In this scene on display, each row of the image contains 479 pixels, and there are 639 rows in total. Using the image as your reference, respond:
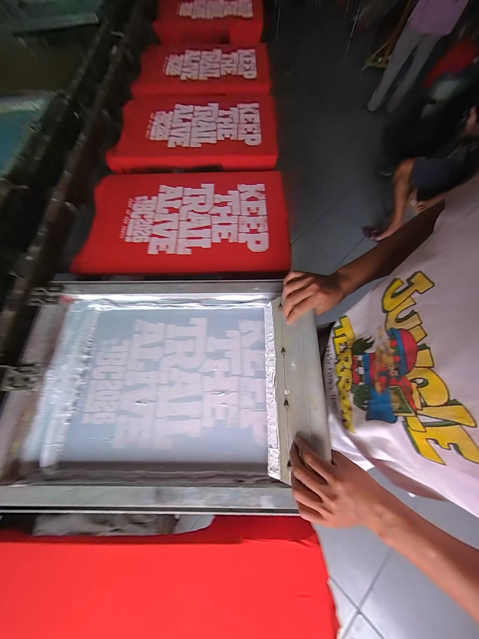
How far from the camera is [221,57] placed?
93.0 centimetres

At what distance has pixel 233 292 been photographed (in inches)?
20.33

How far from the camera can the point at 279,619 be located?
362mm

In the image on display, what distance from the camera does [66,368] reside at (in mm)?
476

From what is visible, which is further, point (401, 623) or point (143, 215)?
point (401, 623)

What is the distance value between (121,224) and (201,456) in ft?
2.23

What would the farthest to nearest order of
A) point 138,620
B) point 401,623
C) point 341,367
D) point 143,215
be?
point 401,623 → point 143,215 → point 138,620 → point 341,367

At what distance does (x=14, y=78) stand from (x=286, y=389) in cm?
204.8

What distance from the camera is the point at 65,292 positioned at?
0.52 m

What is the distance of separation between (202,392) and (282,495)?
0.785 ft

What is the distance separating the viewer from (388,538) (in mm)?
268

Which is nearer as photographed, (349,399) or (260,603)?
(349,399)

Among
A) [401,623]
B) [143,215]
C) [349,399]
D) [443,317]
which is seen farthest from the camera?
[401,623]

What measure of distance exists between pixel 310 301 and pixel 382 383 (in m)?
0.17

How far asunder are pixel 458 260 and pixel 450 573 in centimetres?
35.4

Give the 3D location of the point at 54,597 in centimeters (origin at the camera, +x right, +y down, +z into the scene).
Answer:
(-35.5, 53.4, 39.2)

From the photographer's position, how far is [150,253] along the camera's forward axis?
1.957ft

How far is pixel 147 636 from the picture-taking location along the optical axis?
0.37 metres

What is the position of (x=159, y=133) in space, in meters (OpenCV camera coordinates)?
(-0.307, -0.713, 0.784)

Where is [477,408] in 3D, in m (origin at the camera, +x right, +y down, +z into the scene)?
(0.180, 0.067, 0.154)

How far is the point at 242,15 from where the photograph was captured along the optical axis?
104.9 cm

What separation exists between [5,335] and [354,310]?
748mm

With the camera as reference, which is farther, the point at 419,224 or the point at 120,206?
the point at 120,206
